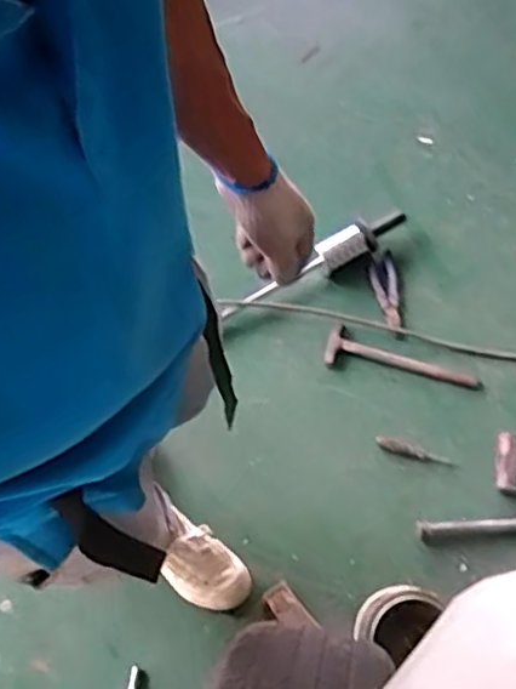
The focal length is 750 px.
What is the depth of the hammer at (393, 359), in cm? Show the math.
Opposite edges: (324, 355), (480, 380)
Real size across the line of sight ~ 32.4 cm
Size in the image = sqrt((480 - 324)**2 + (380 - 355)**2) = 158 px
Depth = focal length * real size / size in the image = 750 * 32.4 / 158 = 153.8 cm
